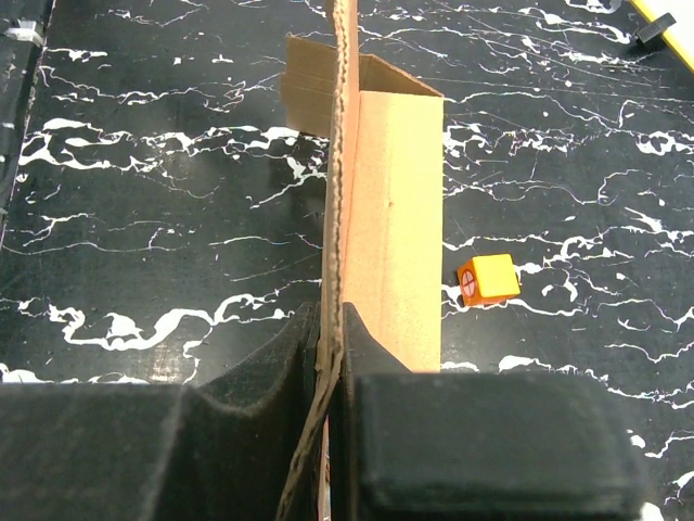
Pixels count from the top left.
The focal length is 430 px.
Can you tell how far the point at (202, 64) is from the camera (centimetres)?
33.8 cm
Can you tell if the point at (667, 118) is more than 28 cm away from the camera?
yes
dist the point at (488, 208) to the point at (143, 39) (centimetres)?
30.6 cm
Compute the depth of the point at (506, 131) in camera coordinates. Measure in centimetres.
36.5 cm
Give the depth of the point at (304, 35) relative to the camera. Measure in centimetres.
36.4 cm
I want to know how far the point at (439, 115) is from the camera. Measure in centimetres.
24.1 cm
